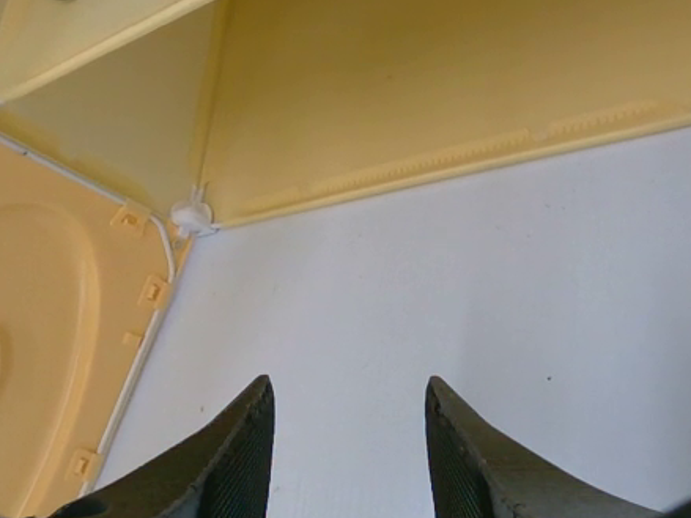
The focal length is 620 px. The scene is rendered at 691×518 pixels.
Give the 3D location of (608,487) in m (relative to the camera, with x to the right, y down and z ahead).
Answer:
(0.104, 0.090, 0.234)

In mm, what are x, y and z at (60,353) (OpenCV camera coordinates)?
(-183, 61, 394)

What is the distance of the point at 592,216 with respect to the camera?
0.283 m

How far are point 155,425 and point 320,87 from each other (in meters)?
0.251

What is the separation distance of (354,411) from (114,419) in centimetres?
19.6

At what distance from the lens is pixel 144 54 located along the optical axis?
427mm

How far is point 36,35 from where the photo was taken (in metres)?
0.313

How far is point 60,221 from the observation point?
37.5cm

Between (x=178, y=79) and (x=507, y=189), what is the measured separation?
0.868 feet

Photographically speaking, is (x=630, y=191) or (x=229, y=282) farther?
(x=229, y=282)

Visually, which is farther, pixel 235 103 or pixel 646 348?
pixel 235 103

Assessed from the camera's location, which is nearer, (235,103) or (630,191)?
(630,191)

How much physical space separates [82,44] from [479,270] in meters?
0.211

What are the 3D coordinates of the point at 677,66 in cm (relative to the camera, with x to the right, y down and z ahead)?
(15.1, -8.7, 28.2)

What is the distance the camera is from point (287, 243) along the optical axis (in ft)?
1.290

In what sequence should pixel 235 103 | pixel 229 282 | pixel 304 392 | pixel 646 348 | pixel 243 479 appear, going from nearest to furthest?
1. pixel 243 479
2. pixel 646 348
3. pixel 304 392
4. pixel 229 282
5. pixel 235 103

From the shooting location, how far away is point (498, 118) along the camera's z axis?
330 mm

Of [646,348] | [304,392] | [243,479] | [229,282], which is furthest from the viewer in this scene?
[229,282]

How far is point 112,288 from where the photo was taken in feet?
1.340

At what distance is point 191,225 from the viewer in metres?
0.431

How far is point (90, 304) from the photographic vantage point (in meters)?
0.401

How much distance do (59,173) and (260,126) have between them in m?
0.141
